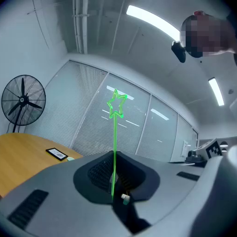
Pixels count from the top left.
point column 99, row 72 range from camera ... 4.4ft
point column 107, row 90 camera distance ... 4.3ft
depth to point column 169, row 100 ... 5.8ft
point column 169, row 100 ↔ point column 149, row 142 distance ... 4.5ft
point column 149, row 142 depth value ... 4.3ft
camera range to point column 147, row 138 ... 4.3ft
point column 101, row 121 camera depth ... 3.8ft
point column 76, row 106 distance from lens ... 3.6ft
